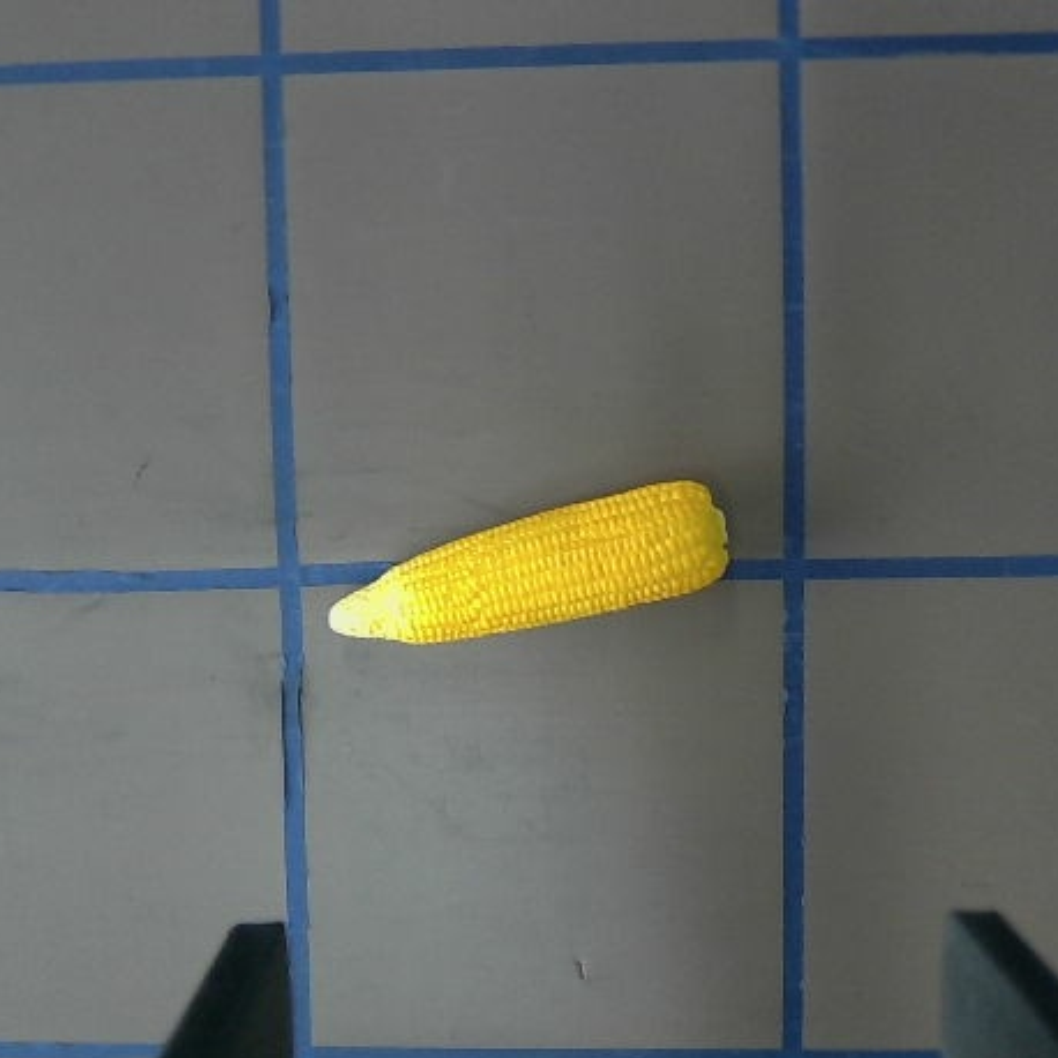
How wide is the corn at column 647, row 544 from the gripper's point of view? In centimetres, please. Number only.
4.6
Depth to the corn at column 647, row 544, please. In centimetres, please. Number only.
46.1
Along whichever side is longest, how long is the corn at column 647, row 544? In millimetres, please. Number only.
184
